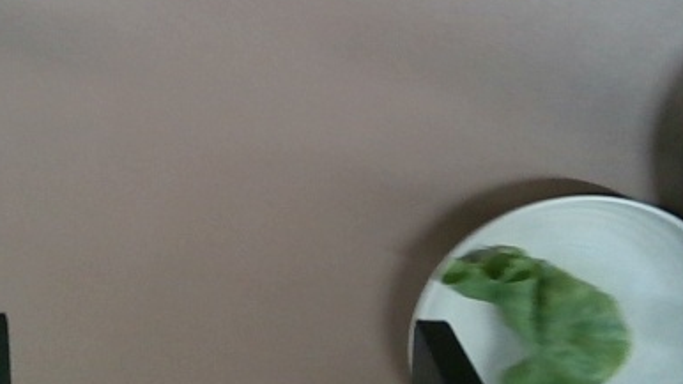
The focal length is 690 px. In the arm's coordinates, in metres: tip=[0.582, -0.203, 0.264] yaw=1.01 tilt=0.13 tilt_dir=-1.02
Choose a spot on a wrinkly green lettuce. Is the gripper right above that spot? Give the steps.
Wrinkly green lettuce: pixel (574, 333)
Spot straight below the gripper: (264, 105)
Gap right in the picture: about 0.198 m
Gap up in the picture: about -0.148 m
Picture right, in the arm's axes = (cos(yaw), sin(yaw)) = (cos(1.01), sin(1.01)) = (0.532, 0.847)
Picture up, in the arm's axes = (-sin(yaw), cos(yaw)) = (-0.847, 0.532)
Move = gap right * picture right + gap up * picture up = 0.198 * (0.532, 0.847) + (-0.148) * (-0.847, 0.532) = (0.231, 0.089) m
Target = tip + move = (0.582, -0.203) + (0.231, 0.089) = (0.813, -0.114) m
Distance to move = sqrt(0.231^2 + 0.089^2) = 0.248 m
Lined up (within 0.02 m)? 0.248 >= 0.02, so no
